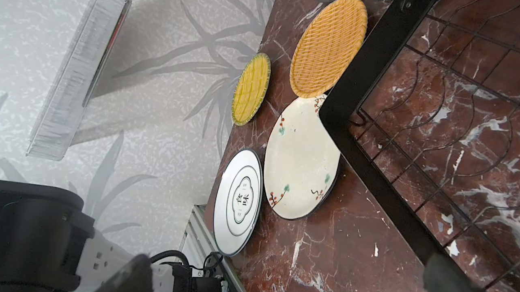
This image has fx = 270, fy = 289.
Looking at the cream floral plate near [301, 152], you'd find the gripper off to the left in this shot.
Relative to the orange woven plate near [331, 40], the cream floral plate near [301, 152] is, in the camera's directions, 5.5 cm left, 18.1 cm down and 2.4 cm back.
